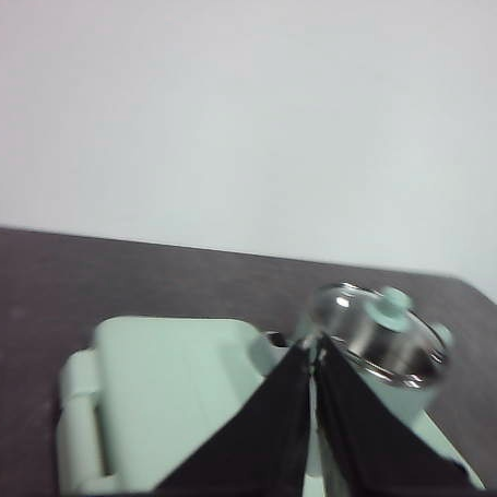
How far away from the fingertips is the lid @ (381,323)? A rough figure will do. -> approx. 379mm
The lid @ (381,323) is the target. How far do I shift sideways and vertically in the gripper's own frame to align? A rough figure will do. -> right 67mm, down 183mm
